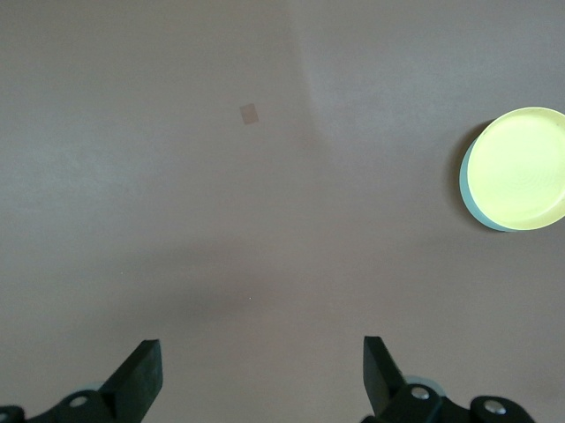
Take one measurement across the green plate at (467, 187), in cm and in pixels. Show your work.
True size: about 18.5 cm
Edges: (512, 111), (512, 231)
Size in the image = 231 - 111 = 120 px
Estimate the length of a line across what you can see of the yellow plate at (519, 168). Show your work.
True size: about 18.5 cm
Edges: (512, 111), (512, 231)
Size in the image = 231 - 111 = 120 px
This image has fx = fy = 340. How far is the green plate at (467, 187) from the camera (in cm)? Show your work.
Distance = focal length * true size / size in the image = 340 * 18.5 / 120 = 52.4 cm
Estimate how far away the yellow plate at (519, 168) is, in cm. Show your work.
Distance = focal length * true size / size in the image = 340 * 18.5 / 120 = 52.4 cm
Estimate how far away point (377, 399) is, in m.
0.12
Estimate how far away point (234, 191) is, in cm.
55.9
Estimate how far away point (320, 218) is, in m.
0.56
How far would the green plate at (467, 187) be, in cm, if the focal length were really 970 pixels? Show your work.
Distance = focal length * true size / size in the image = 970 * 18.5 / 120 = 149.5 cm
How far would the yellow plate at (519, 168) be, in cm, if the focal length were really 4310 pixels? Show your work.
Distance = focal length * true size / size in the image = 4310 * 18.5 / 120 = 664.5 cm
